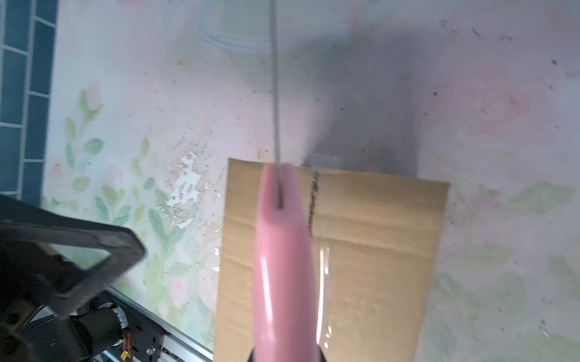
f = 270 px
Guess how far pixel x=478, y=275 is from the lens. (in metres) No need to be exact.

It's 0.28 metres away.

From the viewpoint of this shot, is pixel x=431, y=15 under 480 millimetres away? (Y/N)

Y

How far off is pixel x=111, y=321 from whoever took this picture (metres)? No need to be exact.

The camera is 0.42 metres from pixel x=111, y=321.

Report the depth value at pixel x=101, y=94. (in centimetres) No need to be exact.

46 centimetres.

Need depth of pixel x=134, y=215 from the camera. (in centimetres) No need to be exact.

Roughly 44 centimetres from the viewpoint.

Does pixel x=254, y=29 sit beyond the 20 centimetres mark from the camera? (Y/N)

Y

